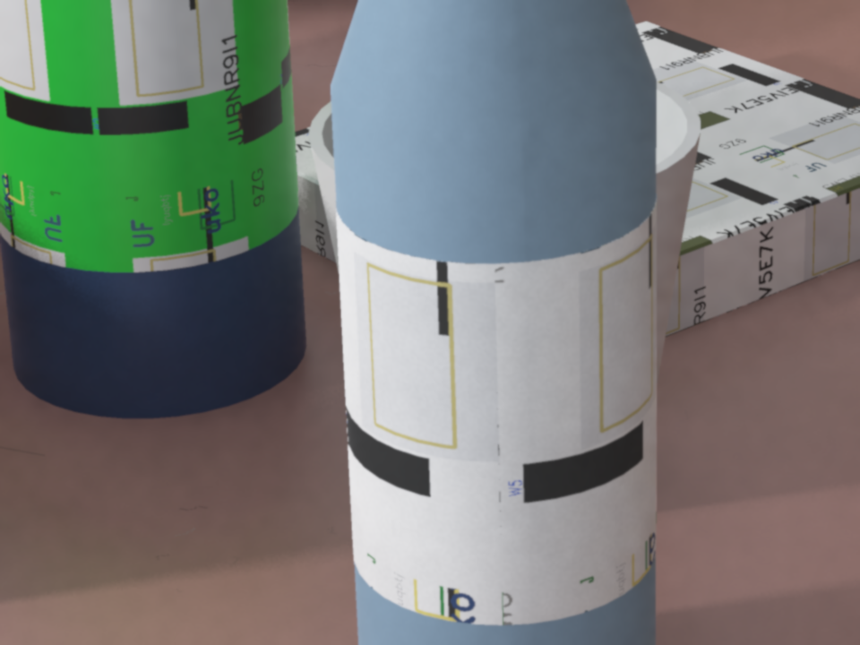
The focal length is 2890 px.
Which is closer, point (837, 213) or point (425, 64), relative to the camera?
point (425, 64)

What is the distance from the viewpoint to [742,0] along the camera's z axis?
3.220 feet

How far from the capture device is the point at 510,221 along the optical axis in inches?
20.11

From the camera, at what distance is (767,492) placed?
67.2cm

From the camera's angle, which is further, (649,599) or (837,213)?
(837,213)

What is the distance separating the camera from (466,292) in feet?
1.696

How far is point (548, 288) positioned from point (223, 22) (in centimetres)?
18.8

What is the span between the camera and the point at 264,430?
27.87 inches

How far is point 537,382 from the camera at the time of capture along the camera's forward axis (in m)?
0.525

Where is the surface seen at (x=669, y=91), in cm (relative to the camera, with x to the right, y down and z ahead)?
(5.5, -5.3, 66.6)

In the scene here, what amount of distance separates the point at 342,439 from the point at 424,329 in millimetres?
182

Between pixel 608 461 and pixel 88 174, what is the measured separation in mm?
198

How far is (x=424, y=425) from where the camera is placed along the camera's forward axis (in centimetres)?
53.2

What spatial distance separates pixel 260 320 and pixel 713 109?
6.96 inches

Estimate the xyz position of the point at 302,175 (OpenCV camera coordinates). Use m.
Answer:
(-0.035, -0.041, 0.796)

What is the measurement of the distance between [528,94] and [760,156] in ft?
0.990

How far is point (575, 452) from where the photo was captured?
0.534m

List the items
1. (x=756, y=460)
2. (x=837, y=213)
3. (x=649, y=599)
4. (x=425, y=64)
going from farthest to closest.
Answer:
(x=837, y=213) > (x=756, y=460) > (x=649, y=599) > (x=425, y=64)

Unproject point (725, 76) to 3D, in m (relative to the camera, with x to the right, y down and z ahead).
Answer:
(0.087, -0.073, 0.853)

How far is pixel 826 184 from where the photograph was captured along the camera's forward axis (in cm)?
77.7

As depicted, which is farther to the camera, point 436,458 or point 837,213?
point 837,213

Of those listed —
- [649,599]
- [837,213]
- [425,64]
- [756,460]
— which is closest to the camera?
[425,64]

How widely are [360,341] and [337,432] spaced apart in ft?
0.559
